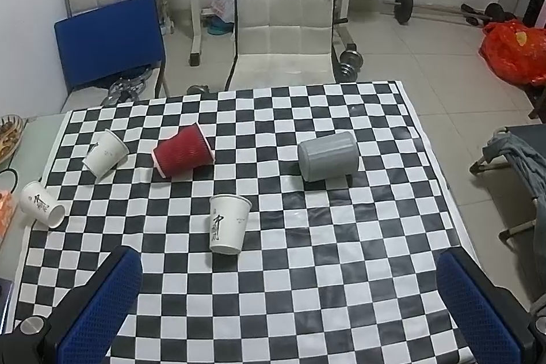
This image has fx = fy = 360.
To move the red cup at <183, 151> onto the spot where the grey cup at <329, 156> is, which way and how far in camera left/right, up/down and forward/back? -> 28.1 cm to the right, 0.8 cm down, 0.6 cm back
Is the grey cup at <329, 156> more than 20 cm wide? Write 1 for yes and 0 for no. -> 0
